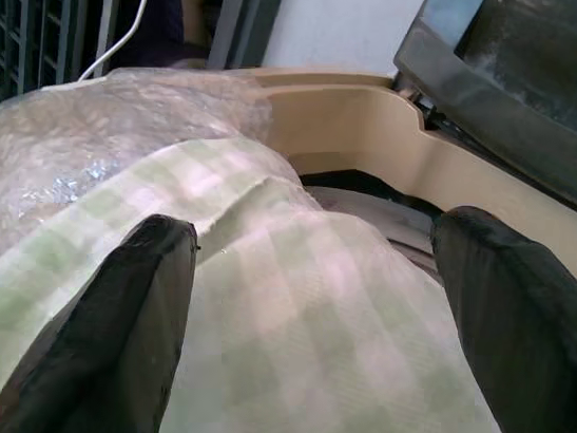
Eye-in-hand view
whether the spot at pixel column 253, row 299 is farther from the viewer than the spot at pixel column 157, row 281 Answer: yes
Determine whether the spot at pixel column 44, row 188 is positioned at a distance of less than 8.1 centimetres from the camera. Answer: no
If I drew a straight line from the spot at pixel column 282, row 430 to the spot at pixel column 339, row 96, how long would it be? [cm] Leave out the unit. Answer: 35.5
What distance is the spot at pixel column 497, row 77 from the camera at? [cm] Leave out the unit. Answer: 41.7
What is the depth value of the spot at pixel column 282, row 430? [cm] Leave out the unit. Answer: 11.1
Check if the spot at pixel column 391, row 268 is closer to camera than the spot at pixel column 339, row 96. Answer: yes
